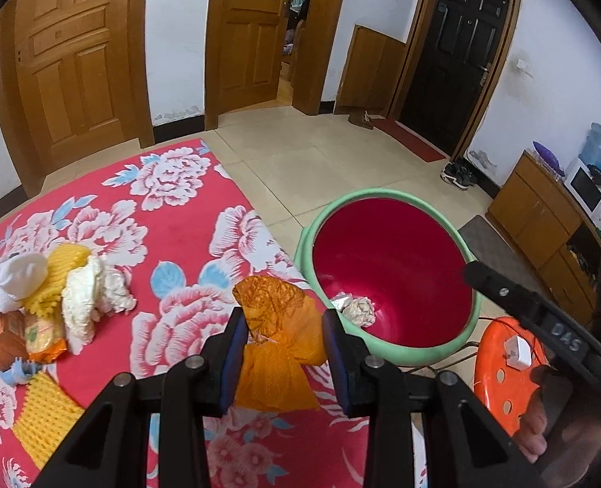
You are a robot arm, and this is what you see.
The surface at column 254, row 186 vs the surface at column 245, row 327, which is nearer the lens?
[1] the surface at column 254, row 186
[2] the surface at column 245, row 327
2
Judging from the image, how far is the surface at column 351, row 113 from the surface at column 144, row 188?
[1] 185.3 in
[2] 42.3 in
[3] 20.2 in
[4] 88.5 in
4
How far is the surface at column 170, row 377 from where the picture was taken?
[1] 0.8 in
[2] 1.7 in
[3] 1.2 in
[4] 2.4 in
4
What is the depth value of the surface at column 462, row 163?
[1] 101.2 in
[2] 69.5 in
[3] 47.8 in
2
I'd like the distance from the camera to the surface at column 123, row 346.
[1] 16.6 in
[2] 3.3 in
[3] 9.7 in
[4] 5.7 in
4
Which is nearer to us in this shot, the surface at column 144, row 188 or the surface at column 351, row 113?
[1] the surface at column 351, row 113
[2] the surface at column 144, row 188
2
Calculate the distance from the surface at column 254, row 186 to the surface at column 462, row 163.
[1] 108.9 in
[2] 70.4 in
2
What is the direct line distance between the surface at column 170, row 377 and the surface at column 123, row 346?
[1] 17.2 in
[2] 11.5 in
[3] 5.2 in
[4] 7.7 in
3
